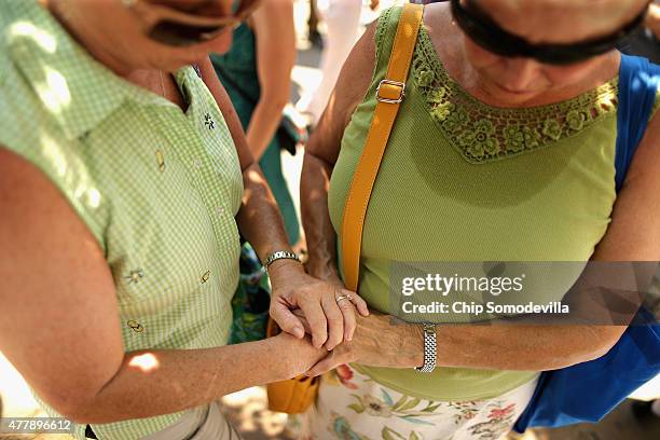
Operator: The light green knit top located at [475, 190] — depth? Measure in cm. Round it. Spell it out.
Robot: eighty-seven centimetres
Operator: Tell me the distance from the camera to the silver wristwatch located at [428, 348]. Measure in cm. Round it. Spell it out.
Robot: ninety-two centimetres
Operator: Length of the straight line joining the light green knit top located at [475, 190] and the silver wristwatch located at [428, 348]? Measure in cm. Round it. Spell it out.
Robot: nineteen centimetres
